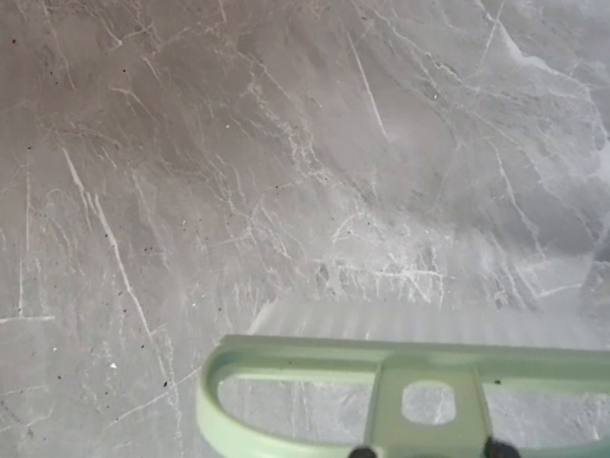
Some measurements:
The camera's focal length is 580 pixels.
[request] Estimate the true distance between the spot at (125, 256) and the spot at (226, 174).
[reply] Straight-line distance, the spot at (125, 256) to the spot at (226, 174): 6.5 centimetres.
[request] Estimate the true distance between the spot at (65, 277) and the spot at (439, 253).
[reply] Straight-line distance, the spot at (65, 277) to the spot at (439, 253): 20.0 centimetres.
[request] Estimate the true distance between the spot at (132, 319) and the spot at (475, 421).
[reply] Straight-line distance, the spot at (132, 319) to the spot at (475, 421): 25.0 centimetres.
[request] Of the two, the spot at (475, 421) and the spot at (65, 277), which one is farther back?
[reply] Of the spot at (475, 421) and the spot at (65, 277), the more remote from the camera is the spot at (65, 277).
